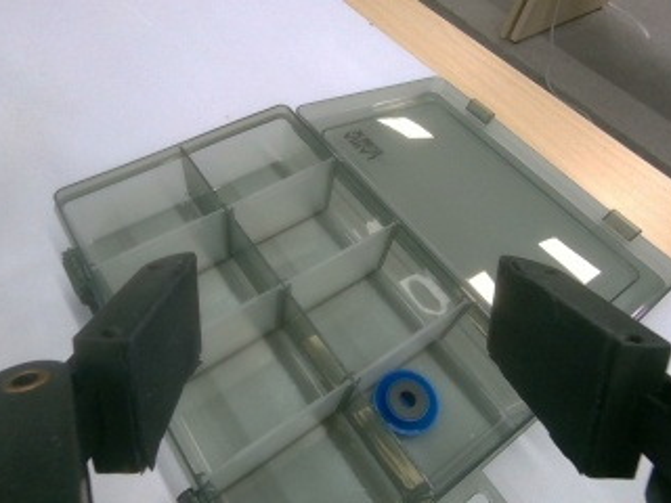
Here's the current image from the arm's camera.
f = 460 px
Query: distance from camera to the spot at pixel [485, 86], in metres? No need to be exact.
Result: 0.39 m
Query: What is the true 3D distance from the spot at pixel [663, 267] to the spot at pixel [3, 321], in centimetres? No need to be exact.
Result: 35 cm
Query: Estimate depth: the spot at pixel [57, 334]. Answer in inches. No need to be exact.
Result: 8 in
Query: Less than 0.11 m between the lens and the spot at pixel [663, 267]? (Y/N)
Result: N
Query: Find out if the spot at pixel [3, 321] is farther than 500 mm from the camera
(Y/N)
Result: N
